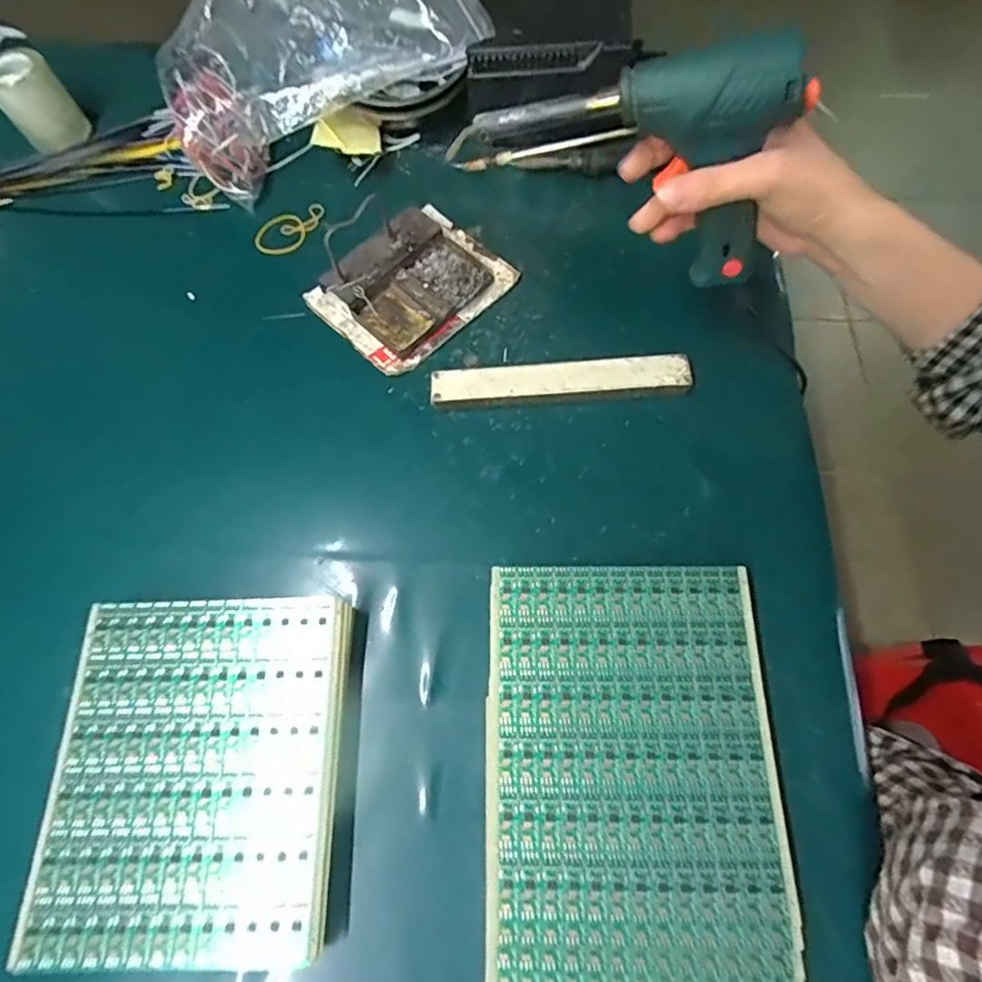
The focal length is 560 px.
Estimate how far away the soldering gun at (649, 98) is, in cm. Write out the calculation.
Edge pixels: (475, 115), (806, 112)
Actual span ≈ 19.8 cm
Span in the image = √((806 − 475)² + (115 − 112)²) = 331 px
Distance from the camera = focal length × actual span / span in the image = 560 × 19.8 / 331 = 33.5 cm
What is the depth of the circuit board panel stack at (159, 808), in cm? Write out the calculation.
Edge pixels: (180, 601), (180, 972)
Actual span ≈ 22.8 cm
Span in the image = 972 − 601 = 371 px
Distance from the camera = focal length × actual span / span in the image = 560 × 22.8 / 371 = 34.4 cm
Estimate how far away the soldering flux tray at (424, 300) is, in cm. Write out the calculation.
Edge pixels: (346, 340), (472, 236)
Actual span ≈ 14.0 cm
Span in the image = √((472 − 346)² + (340 − 236)²) = 163 px
Distance from the camera = focal length × actual span / span in the image = 560 × 14.0 / 163 = 48.1 cm
